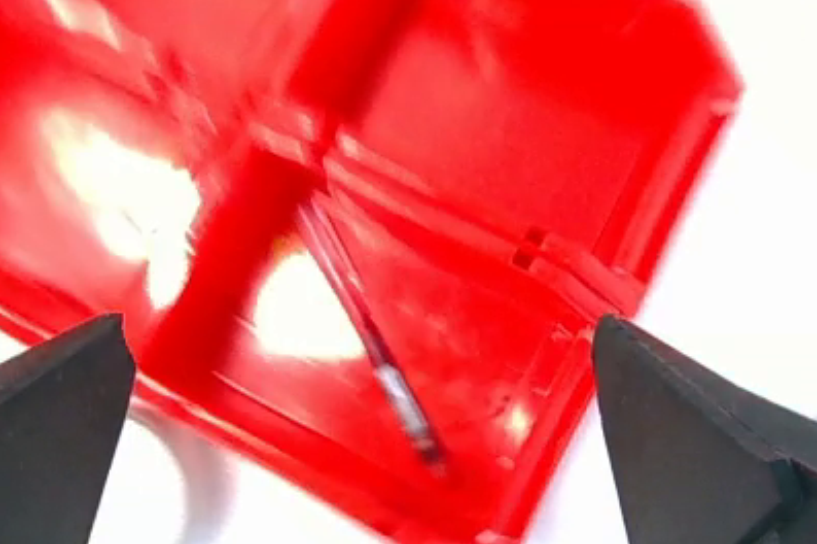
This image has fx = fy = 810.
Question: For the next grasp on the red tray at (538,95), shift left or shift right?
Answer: right

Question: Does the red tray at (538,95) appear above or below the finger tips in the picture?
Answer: above

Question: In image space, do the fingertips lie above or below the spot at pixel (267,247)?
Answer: below

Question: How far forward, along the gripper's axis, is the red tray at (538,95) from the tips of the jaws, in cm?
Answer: ~23.4 cm

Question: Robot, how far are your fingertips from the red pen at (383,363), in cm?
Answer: ~23.7 cm

